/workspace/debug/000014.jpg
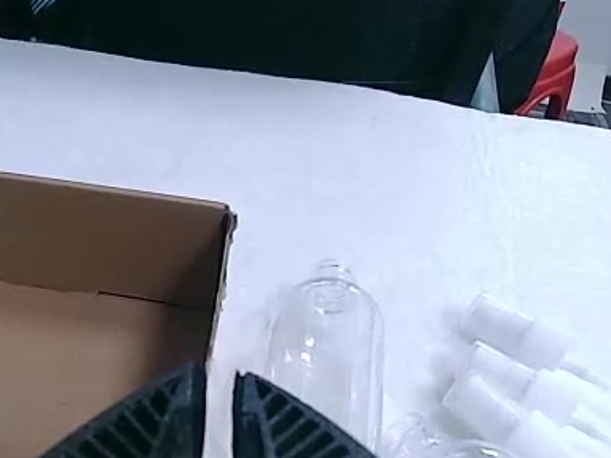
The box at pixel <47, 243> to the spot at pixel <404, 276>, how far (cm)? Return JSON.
{"result_cm": 15.4}
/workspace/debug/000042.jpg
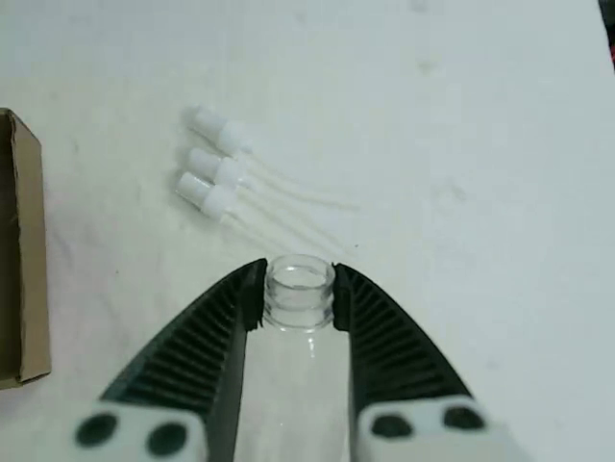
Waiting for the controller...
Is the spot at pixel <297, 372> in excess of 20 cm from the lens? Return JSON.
{"result": true}
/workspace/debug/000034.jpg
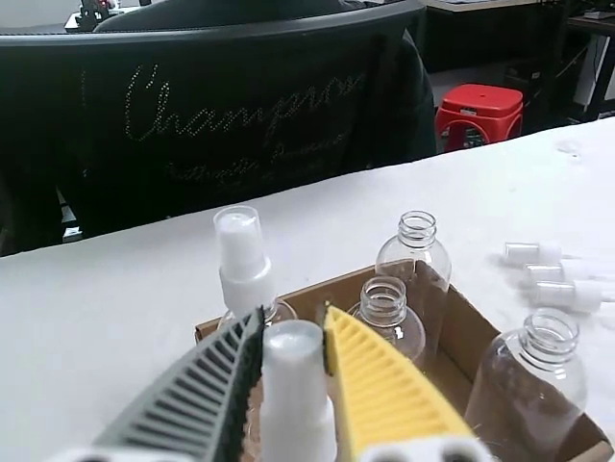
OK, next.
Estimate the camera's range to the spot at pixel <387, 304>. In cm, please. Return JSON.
{"result_cm": 20.9}
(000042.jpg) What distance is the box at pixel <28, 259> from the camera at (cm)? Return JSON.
{"result_cm": 25.6}
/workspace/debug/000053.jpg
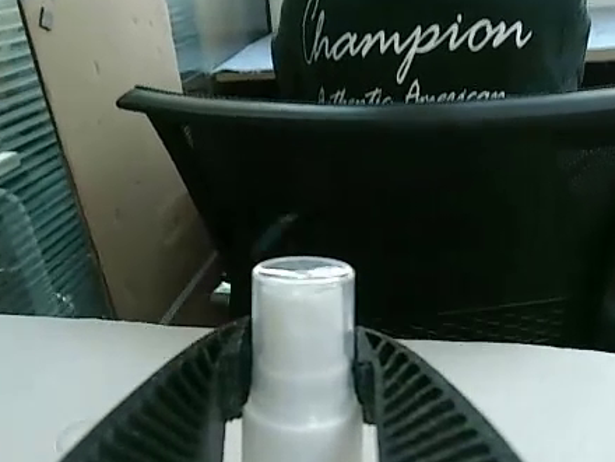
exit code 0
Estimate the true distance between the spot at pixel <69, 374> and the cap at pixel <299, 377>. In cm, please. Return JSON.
{"result_cm": 45.6}
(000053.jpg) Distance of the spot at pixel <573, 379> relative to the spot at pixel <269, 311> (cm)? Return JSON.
{"result_cm": 41.6}
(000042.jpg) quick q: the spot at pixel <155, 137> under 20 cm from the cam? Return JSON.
{"result": false}
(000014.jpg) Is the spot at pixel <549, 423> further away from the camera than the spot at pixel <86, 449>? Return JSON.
{"result": true}
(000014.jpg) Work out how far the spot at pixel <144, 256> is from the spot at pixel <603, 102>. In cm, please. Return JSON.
{"result_cm": 214.9}
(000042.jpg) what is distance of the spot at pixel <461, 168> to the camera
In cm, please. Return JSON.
{"result_cm": 37.9}
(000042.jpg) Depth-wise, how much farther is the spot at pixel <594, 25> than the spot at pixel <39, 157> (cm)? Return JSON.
{"result_cm": 17.4}
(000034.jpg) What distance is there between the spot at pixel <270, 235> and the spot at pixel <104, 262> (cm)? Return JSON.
{"result_cm": 17.3}
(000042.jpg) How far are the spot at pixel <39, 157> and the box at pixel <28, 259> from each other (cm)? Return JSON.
{"result_cm": 7.9}
